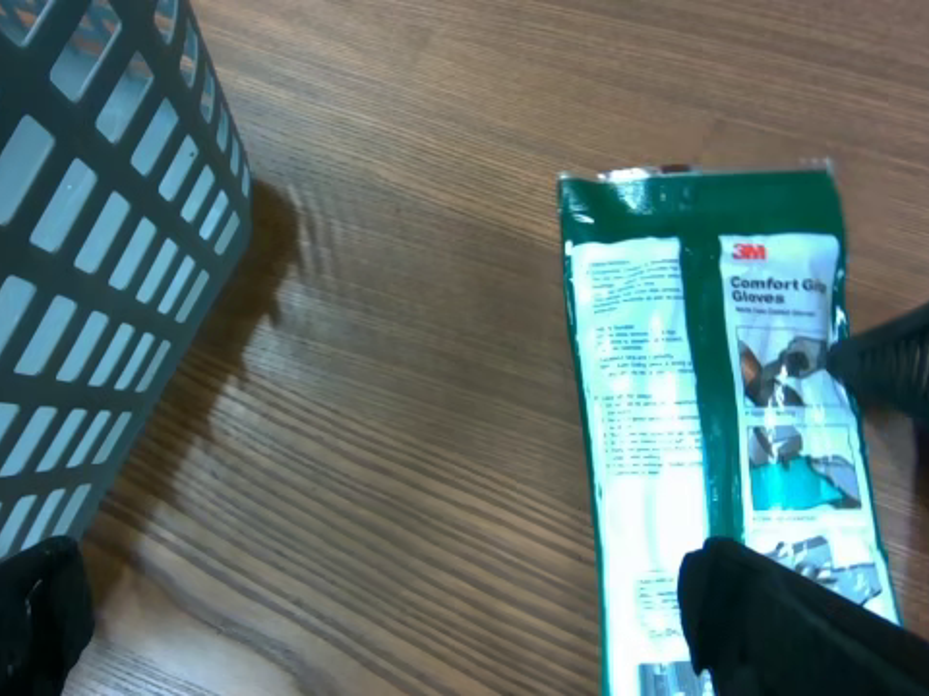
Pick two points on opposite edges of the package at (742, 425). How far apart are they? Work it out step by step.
True span ≈ 12.4 cm
Opposite edges: (585, 440), (859, 415)
Span in the image = √((859 - 585)² + (440 - 415)²) = 275 px
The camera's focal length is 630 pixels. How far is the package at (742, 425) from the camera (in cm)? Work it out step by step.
Depth = focal length · true span / span in the image = 630 · 12.4 / 275 = 28.4 cm
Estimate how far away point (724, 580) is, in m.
0.088
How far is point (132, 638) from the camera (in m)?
0.313
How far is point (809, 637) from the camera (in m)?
0.070
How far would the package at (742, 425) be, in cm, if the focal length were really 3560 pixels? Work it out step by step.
Depth = focal length · true span / span in the image = 3560 · 12.4 / 275 = 160.5 cm
